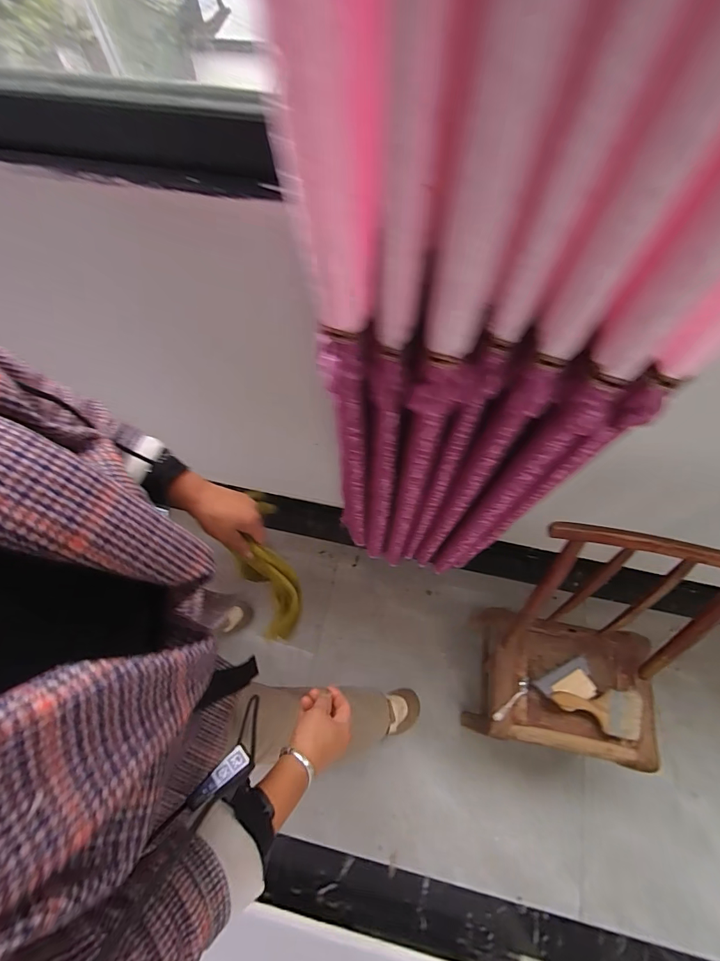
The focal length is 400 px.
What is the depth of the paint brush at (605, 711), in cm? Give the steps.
Opposite edges: (550, 700), (643, 703)
Physical size parallel to the image plane: about 20.6 cm
Size in the image = sqrt((643 - 550)^2 + (703 - 700)^2) = 93 px
Depth = focal length * physical size / size in the image = 400 * 20.6 / 93 = 88.6 cm
